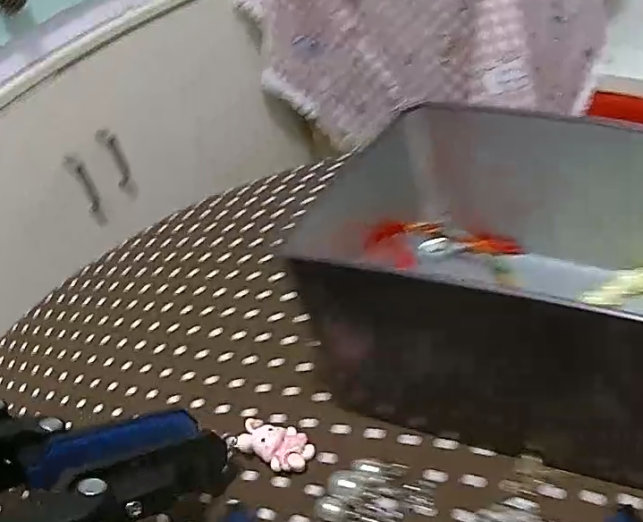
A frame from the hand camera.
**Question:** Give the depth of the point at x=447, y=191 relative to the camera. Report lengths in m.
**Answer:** 0.218 m.

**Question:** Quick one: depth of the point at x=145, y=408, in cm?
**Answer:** 21.0 cm.

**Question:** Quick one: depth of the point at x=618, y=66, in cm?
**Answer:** 119.3 cm.

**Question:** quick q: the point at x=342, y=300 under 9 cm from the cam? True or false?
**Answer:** False.

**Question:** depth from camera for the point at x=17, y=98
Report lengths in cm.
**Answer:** 66.5 cm.

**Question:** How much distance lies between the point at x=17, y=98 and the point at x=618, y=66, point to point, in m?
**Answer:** 1.283 m.

